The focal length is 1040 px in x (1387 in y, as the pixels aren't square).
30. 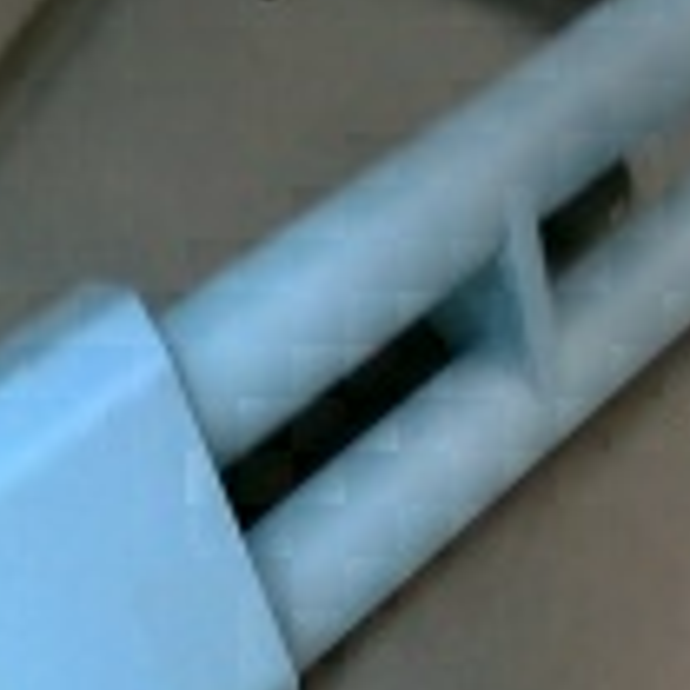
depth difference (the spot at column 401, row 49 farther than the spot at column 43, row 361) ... 101 mm
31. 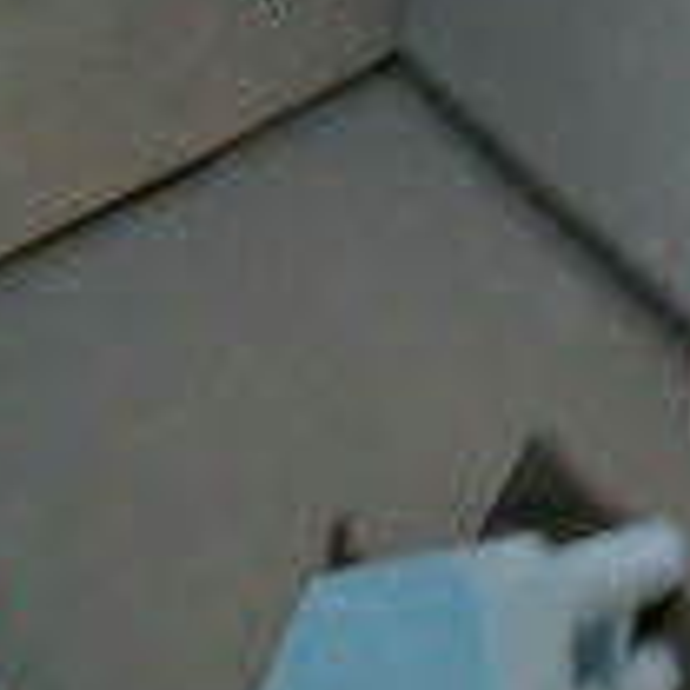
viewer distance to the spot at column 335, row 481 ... 411 mm
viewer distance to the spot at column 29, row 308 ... 450 mm
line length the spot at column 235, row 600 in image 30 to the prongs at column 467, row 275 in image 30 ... 53 mm
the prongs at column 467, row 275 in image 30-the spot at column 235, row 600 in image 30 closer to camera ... the spot at column 235, row 600 in image 30
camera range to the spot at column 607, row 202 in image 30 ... 214 mm
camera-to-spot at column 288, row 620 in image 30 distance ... 160 mm
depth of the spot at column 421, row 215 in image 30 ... 155 mm
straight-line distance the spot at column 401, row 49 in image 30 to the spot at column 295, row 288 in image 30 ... 100 mm
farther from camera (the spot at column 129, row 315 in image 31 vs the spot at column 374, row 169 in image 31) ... the spot at column 374, row 169 in image 31
